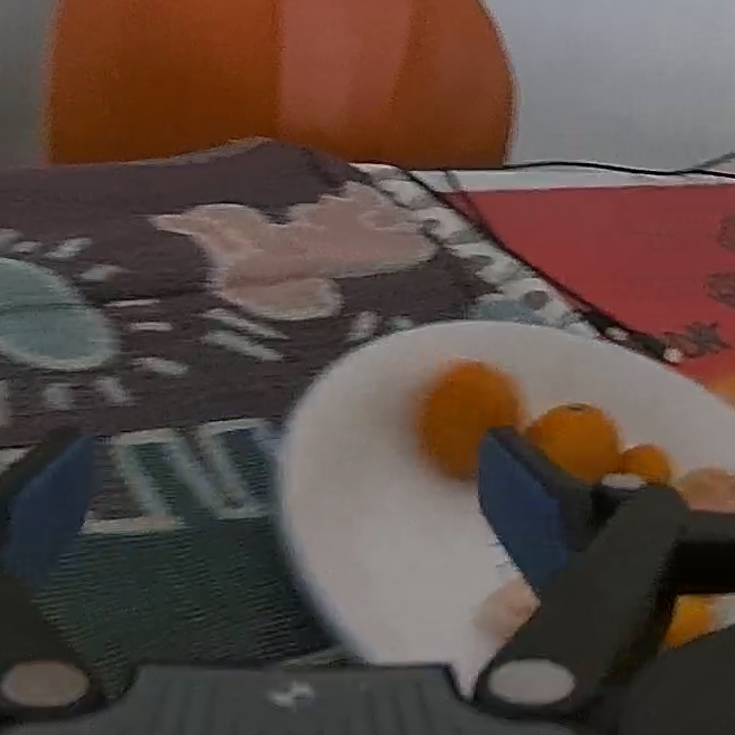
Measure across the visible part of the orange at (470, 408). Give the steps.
Physical span: about 4.1 cm
Edges: (430, 457), (502, 372)
Apparent span = sqrt((502 - 430)^2 + (457 - 372)^2) = 111 px
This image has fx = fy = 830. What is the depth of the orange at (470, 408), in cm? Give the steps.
Distance from the camera = focal length * physical span / apparent span = 830 * 4.1 / 111 = 30.7 cm
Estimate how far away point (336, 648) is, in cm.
22.8
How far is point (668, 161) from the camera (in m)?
0.941
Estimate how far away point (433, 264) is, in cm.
43.7
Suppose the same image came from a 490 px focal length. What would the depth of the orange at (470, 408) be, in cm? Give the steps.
Distance from the camera = focal length * physical span / apparent span = 490 * 4.1 / 111 = 18.1 cm
